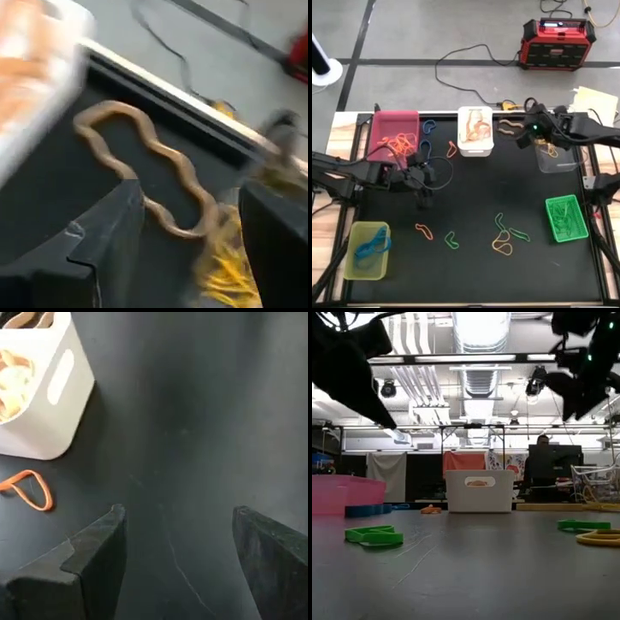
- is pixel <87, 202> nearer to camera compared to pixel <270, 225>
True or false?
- false
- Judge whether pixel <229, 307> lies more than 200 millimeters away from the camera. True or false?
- true
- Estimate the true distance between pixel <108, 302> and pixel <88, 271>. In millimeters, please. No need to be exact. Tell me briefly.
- The direct distance between pixel <108, 302> and pixel <88, 271> works out to 16 millimeters.
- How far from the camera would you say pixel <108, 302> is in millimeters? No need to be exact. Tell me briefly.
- The depth of pixel <108, 302> is 69 millimeters.
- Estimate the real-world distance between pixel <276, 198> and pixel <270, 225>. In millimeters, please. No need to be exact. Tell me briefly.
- The vector from pixel <276, 198> to pixel <270, 225> has a length of 8 millimeters.
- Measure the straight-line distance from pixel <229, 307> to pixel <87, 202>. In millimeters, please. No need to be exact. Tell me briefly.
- The Euclidean distance from pixel <229, 307> to pixel <87, 202> measures 148 millimeters.
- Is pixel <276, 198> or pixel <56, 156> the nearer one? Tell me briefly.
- Checking pixel <276, 198> against pixel <56, 156>, the one with less depth is pixel <276, 198>.
